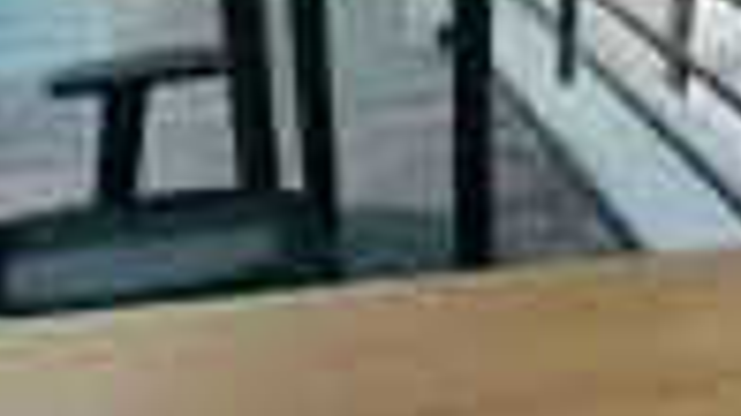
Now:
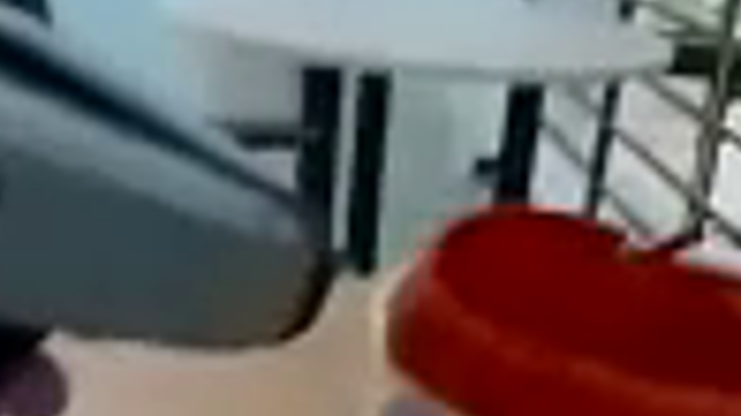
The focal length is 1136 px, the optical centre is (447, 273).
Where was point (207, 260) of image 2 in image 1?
moved
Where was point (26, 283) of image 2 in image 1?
moved
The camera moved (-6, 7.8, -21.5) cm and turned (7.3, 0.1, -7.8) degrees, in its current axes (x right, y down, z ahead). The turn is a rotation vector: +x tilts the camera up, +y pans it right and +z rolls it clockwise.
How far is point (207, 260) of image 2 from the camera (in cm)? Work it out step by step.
In image 1: it moved, so can't triangulate
Depth by eye ≈ 16.9 cm
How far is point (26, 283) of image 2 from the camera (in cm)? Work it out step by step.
In image 1: it moved, so can't triangulate
Depth by eye ≈ 16.0 cm
